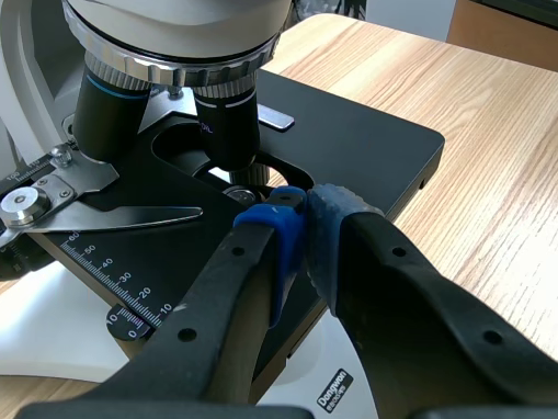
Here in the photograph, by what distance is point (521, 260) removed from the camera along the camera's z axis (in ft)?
1.182

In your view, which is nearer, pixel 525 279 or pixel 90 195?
pixel 90 195

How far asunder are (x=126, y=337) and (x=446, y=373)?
0.092 meters

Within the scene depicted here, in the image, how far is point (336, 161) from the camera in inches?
6.94

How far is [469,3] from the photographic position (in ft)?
3.027

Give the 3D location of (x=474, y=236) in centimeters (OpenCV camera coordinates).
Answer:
(17.1, 2.4, 38.0)

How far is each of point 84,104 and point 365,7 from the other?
1942mm

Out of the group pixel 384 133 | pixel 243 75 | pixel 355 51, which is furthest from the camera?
pixel 355 51

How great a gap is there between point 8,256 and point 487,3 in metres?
0.994

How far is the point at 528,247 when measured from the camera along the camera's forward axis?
1.213ft

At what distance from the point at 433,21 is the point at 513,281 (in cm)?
162.4

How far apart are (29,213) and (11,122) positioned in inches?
3.00

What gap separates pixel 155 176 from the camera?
0.568ft

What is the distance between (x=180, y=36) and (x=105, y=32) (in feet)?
0.074

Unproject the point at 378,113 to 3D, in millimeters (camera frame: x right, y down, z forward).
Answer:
(45, -44, 197)

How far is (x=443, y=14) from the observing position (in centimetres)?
167.2

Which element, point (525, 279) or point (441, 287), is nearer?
point (441, 287)

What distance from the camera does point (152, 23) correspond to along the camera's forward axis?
0.365 feet

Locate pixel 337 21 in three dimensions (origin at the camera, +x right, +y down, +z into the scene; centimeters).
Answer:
(9.4, -30.5, 69.9)

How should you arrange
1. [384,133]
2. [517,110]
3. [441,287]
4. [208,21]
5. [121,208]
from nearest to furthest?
[441,287] → [208,21] → [121,208] → [384,133] → [517,110]

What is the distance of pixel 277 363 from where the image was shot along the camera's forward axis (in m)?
0.129

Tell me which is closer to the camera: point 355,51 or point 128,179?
point 128,179

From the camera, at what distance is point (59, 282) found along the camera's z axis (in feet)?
0.929
